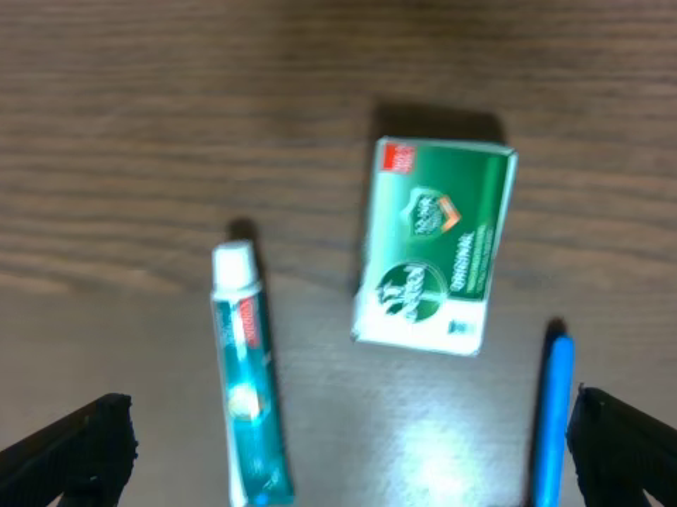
**Question:** Checking: how far is the spot at (526, 144) from my camera right now?
**Answer:** Estimated at 20.2 centimetres.

**Question:** Checking: how far is the spot at (284, 89) from my camera right now?
**Answer:** Estimated at 20.8 centimetres.

**Question:** Checking: how far is the spot at (378, 420) from my camera right now?
**Answer:** Estimated at 23.3 centimetres.

**Question:** Checking: how far is the spot at (399, 268) from my camera right now?
**Answer:** Estimated at 18.8 centimetres.

**Question:** Checking: how far is the spot at (529, 297) from my camera right now?
**Answer:** Estimated at 21.4 centimetres.

**Question:** Checking: how far is the spot at (277, 27) from my camera right now?
**Answer:** Estimated at 20.4 centimetres.

